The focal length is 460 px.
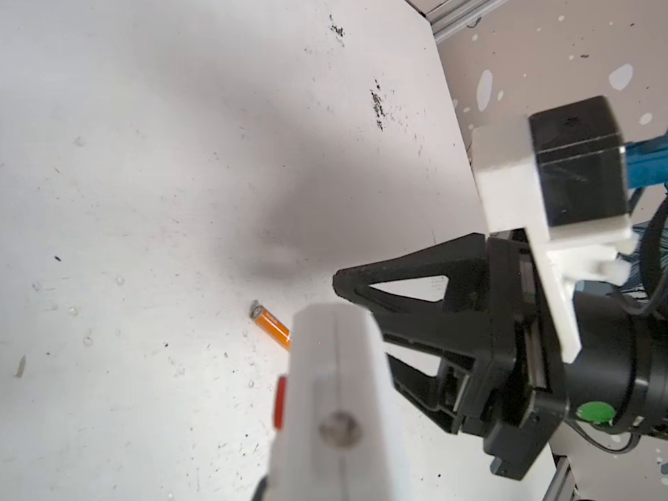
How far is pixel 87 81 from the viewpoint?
0.245 meters

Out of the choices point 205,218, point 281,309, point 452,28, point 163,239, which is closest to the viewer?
point 163,239

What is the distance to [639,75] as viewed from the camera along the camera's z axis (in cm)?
66.4

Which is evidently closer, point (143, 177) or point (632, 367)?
point (632, 367)

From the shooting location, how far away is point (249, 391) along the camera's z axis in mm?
279

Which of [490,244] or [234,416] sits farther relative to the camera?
[234,416]

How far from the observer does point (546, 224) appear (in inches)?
6.42

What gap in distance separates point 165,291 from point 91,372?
0.181 ft

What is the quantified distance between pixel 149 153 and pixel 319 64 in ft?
0.792

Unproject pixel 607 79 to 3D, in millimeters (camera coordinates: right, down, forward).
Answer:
(410, -241, 688)

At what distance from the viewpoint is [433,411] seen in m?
0.228

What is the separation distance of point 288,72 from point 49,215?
0.252 m

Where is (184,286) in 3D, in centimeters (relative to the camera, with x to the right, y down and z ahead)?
(-8.6, 1.9, 26.0)

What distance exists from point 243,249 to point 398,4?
538 mm

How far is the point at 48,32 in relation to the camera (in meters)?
0.233

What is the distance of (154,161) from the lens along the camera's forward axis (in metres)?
0.266

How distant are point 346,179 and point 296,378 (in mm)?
371

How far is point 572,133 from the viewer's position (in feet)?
0.499

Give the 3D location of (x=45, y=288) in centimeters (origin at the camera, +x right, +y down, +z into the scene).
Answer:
(-13.0, 1.6, 20.3)

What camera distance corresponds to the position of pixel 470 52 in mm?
817

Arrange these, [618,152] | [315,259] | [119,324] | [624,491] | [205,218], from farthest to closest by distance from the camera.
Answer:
[624,491] → [315,259] → [205,218] → [119,324] → [618,152]

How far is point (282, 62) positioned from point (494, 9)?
21.94 inches

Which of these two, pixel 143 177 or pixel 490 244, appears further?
pixel 143 177
